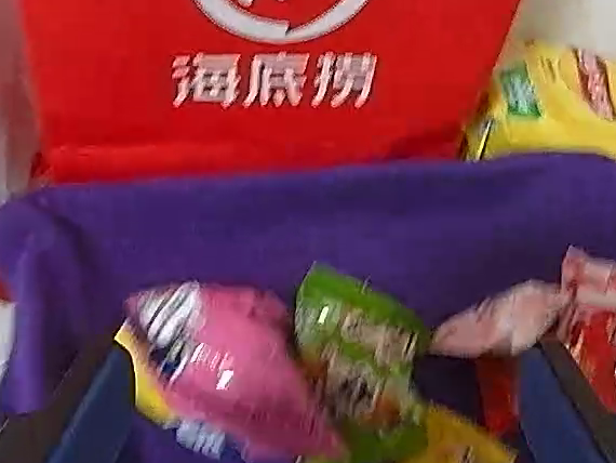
To line the pink packet at <230, 379> up vertically with the green packet at <365, 357> in the picture, must the pink packet at <230, 379> slide to the right?
[A] yes [B] no

A

Suppose someone pokes the red-and-white packet at <608, 325> so it slides left in the picture; does it go toward the centre or away from the centre of the frame?
[A] away from the centre [B] toward the centre

B

